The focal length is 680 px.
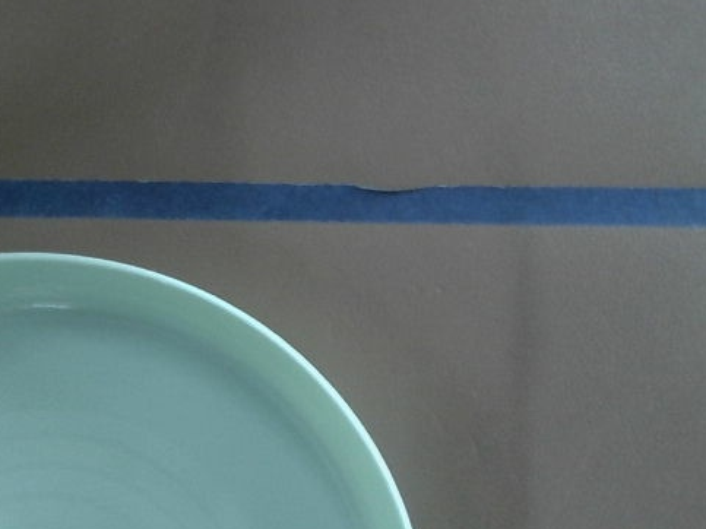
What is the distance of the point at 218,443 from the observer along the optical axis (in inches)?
6.43

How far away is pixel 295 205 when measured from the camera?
0.572 ft

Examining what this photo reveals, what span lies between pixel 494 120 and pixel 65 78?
0.374ft

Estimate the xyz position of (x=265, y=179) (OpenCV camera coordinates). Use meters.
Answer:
(-0.023, -0.022, 0.175)

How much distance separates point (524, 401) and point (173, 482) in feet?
0.285

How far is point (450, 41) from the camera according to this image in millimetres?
177

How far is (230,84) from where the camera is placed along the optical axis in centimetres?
17.9

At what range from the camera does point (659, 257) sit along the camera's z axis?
0.551 feet

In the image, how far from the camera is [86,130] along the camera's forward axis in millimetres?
179

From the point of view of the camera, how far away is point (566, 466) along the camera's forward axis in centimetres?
16.4

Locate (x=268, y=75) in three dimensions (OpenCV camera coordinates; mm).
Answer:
(-22, -50, 179)

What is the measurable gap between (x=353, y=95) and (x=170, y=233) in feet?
0.194

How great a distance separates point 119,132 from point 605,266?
130mm

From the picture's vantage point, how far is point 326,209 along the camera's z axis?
0.174 m

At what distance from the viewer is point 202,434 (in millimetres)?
164

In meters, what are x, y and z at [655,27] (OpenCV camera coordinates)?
(0.079, -0.062, 0.175)

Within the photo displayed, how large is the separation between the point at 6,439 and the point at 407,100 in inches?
5.11
